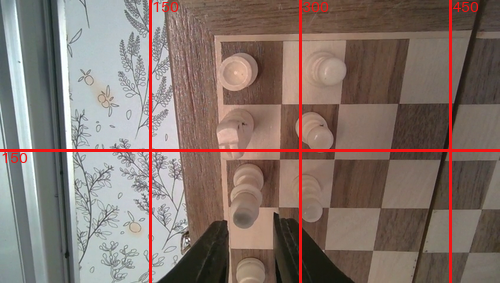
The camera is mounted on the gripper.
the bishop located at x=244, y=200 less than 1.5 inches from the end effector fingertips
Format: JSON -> {"result": true}
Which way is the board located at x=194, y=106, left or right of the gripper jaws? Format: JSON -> {"result": "left"}
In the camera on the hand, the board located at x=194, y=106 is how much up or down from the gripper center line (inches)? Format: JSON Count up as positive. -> {"up_in": 1.3}
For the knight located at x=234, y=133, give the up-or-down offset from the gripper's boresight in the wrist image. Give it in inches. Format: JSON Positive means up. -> {"up_in": 1.3}
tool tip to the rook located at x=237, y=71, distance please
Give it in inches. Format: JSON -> {"result_in": 2.5}
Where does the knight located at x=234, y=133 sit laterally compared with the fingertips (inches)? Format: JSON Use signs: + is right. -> {"right_in": -0.4}
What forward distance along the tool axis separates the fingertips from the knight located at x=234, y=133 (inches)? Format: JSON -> {"result_in": 0.8}
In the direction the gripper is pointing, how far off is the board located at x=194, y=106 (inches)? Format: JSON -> {"result_in": 2.2}
